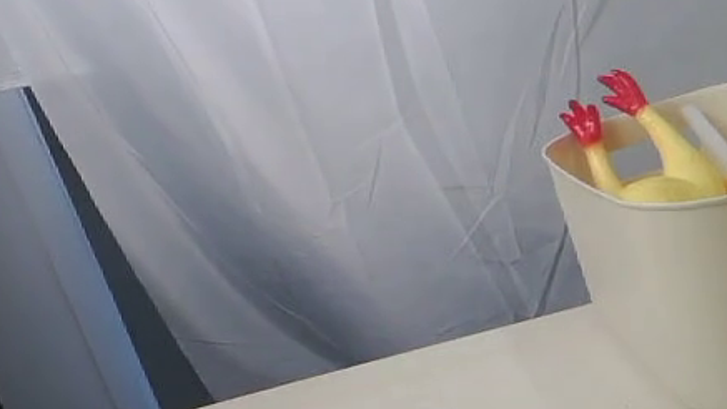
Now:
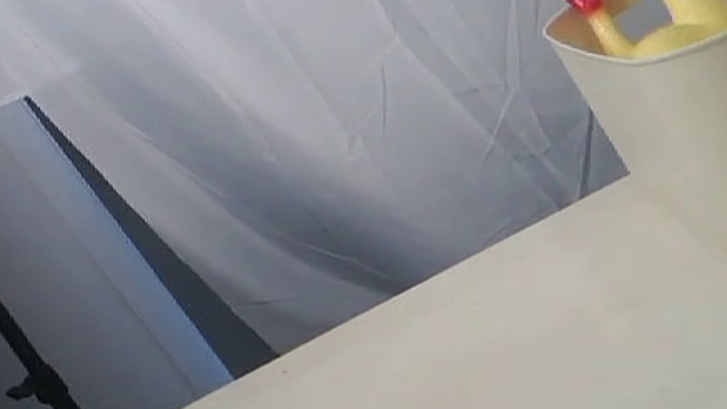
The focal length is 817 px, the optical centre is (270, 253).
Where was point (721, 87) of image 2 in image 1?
[701, 246]
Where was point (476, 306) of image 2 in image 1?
[423, 396]
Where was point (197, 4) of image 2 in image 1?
[219, 42]
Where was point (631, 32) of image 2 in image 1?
[622, 172]
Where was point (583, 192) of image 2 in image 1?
[541, 308]
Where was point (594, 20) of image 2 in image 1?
[590, 152]
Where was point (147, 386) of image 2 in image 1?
[73, 399]
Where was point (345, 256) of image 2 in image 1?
[301, 316]
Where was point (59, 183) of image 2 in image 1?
[37, 179]
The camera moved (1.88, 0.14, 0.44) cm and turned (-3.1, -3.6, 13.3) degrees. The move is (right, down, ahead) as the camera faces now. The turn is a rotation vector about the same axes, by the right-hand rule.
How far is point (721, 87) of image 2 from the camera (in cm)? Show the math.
Same point in image 1: (701, 246)
Lens distortion: small
Without the rotation = (701, 246) rotated by (3.1, 3.6, -13.3) degrees = (752, 92)
Shift in x = 752 - 721 = 31 px
Pixels from centre = 752 - 270 = 482 px
Depth = (focal length × move right - pixels from centre × move ahead) / shift = (817 × 1.88 - 482 × 0.44) / 31 = (1535.96 - 212.08) / 31 = 1323.88 / 31 = 42.7 cm
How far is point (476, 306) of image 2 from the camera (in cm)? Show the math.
Same point in image 1: (423, 396)
Lens distortion: small
Without the rotation = (423, 396) rotated by (3.1, 3.6, -13.3) degrees = (499, 308)
Shift in x = 499 - 476 = 23 px
Pixels from centre = 499 - 270 = 229 px
Depth = (focal length × move right - pixels from centre × move ahead) / shift = (817 × 1.88 - 229 × 0.44) / 23 = (1535.96 - 100.76) / 23 = 1435.2 / 23 = 62.4 cm
